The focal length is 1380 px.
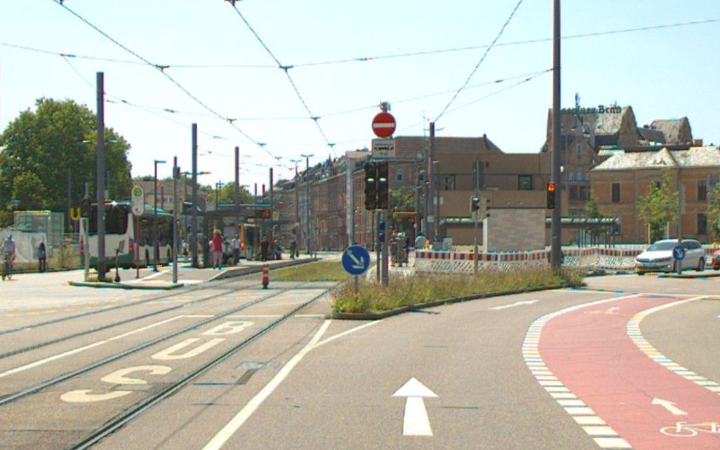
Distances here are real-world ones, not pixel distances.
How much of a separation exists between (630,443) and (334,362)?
793 cm

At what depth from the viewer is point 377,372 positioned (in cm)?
1708

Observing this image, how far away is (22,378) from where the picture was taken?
16.6 m

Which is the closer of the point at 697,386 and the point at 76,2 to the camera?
the point at 697,386

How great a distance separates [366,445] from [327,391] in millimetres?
4134

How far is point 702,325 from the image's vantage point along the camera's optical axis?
27.2m

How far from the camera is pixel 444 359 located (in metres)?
19.3

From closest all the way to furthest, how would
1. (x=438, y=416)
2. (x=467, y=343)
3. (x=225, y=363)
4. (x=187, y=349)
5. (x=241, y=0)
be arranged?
1. (x=438, y=416)
2. (x=225, y=363)
3. (x=187, y=349)
4. (x=467, y=343)
5. (x=241, y=0)

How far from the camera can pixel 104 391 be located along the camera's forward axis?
15.1 meters

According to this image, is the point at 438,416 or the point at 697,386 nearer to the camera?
the point at 438,416

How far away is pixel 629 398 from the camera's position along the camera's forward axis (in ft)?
46.5

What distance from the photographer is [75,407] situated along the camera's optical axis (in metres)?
13.6

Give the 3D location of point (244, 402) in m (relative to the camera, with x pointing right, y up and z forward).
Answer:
(-1.16, -1.70, 13.89)

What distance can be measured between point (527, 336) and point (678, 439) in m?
12.6

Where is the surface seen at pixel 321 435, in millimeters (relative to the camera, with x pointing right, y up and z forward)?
(-320, -1677, 11514)

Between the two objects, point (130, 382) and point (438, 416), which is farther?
point (130, 382)

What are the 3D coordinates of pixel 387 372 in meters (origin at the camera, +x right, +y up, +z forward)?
(0.35, -1.77, 17.33)

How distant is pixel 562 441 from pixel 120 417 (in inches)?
167

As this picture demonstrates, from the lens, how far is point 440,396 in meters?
14.4

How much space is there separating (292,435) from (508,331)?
13782 mm

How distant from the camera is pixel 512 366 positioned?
1829cm

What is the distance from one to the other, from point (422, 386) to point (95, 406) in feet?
12.3

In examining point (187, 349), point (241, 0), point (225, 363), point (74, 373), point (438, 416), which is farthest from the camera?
point (241, 0)
